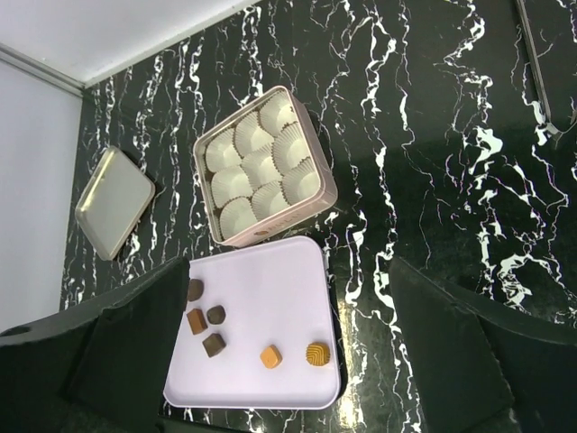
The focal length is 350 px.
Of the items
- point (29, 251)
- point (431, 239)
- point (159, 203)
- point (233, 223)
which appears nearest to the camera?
point (431, 239)

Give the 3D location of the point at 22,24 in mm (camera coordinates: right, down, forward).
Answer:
(-550, -399, 715)

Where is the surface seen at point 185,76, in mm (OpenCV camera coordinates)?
(-210, -283, 690)

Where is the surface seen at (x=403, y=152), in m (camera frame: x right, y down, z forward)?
(0.143, -0.088, 0.453)

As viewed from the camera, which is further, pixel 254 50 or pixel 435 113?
pixel 254 50

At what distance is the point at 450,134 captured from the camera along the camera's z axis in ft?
1.405

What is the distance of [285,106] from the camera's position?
0.516 meters

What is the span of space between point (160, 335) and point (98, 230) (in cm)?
71.6

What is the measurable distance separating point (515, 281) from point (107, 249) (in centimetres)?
69.7

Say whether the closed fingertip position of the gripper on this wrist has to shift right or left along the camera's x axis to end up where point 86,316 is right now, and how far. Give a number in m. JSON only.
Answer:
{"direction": "left", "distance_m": 0.049}

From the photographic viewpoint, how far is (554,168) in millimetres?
370

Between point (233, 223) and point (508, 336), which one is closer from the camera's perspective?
point (508, 336)

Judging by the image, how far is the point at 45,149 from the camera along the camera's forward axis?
32.62 inches

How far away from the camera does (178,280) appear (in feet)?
0.449

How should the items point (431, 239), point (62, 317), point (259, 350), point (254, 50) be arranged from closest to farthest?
point (62, 317)
point (431, 239)
point (259, 350)
point (254, 50)

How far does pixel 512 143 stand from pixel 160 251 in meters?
0.562

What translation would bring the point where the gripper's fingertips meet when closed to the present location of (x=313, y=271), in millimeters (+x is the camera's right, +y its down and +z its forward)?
(30, 51, 331)

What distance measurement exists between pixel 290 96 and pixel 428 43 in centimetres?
19.4

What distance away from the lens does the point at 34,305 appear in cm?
77.5

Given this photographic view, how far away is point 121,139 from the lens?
757 millimetres

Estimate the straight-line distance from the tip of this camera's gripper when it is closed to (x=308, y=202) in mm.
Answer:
310

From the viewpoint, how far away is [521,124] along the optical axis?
15.46 inches

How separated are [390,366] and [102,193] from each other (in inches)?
26.22

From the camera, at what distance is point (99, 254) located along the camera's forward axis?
70.8 cm

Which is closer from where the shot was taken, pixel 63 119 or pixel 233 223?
pixel 233 223

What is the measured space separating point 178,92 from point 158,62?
4.48 inches

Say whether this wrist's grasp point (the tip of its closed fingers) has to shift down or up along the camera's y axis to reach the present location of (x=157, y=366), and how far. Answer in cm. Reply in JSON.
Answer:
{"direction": "down", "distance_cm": 2.9}
